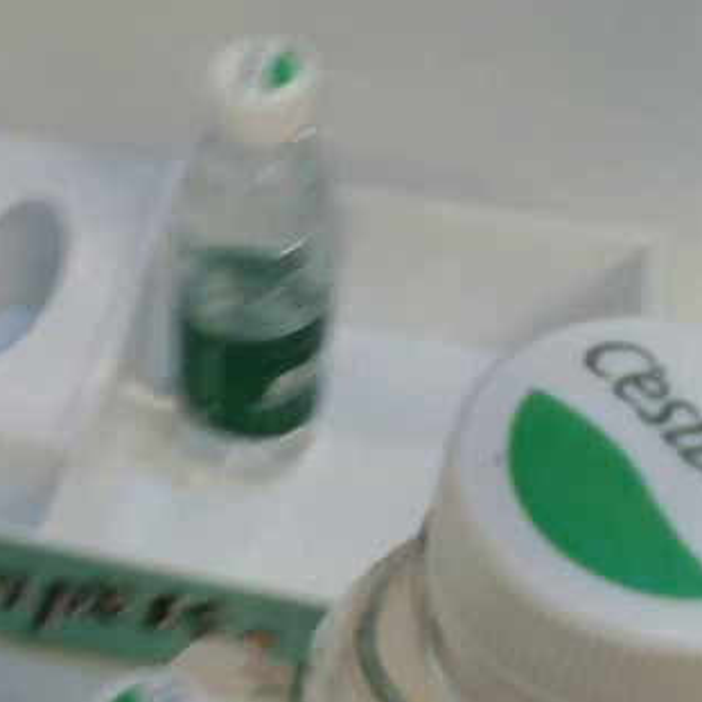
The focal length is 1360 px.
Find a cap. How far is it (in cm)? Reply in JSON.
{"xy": [260, 77], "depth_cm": 42.0}
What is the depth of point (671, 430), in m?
0.119
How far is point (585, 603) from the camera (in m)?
0.109
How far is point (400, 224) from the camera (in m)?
0.568
